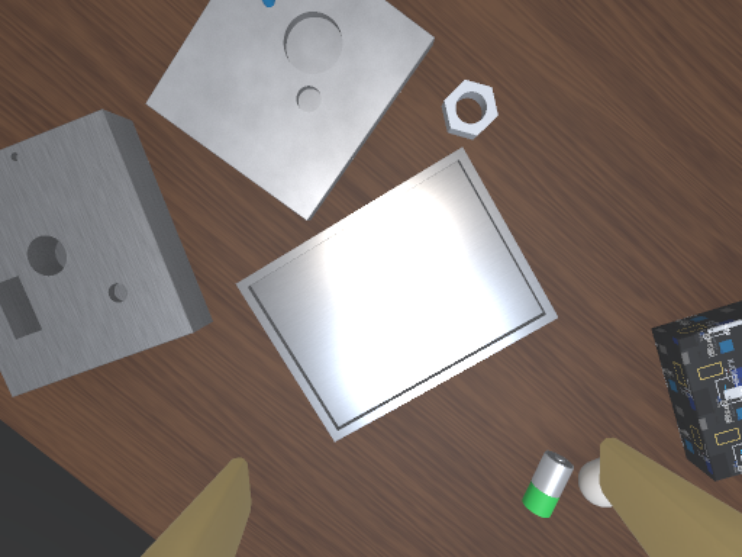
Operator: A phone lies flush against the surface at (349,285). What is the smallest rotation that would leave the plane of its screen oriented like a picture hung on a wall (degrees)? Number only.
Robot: 90
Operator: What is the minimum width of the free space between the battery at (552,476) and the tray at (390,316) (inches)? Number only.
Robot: 4.0
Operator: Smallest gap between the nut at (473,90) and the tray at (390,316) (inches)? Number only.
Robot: 0.4
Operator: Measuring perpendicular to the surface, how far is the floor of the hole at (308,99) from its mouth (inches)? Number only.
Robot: 0.3
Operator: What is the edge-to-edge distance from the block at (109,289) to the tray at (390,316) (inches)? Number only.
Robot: 1.4
